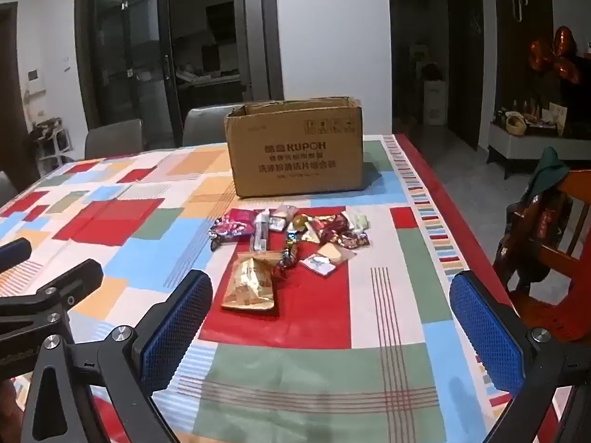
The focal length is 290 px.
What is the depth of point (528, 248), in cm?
48.5
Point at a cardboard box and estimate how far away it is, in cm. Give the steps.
Pixel: (283, 147)
Edges: (229, 152), (362, 142)
Apparent size = √((362 − 229)² + (152 − 142)²) = 133 px
Actual size ≈ 23.1 cm
Distance = focal length × actual size / apparent size = 290 × 23.1 / 133 = 50.4 cm
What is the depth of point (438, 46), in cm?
333.5
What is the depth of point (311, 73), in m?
1.492
